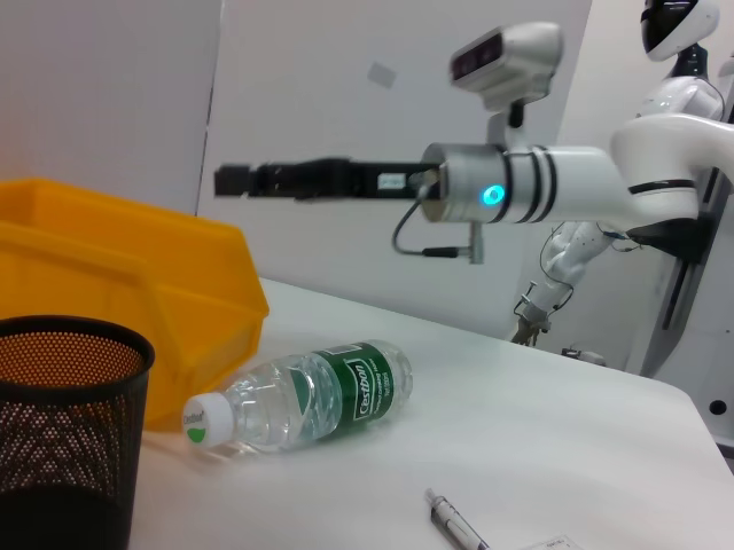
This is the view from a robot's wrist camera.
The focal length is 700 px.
Distance, point <546, 344> to point <457, 353>? (in cm) Round it. Tell me briefly.
Straight line: 202 cm.
Distance, point <46, 351> to point <666, 360>? (in cm) Round it. Tell me briefly.
Straight line: 200 cm.
Distance, point <390, 320> to point <200, 527>? (in cm) Round it. Tell me briefly.
Straight line: 44 cm.
Give me the depth of point <352, 17>. (in cm) Round it. Tell me briefly.
Roughly 78 cm from the viewpoint.
Say which is more distant from the camera: point <666, 360> or point <200, 527>. Tell me briefly.
Point <666, 360> is further.
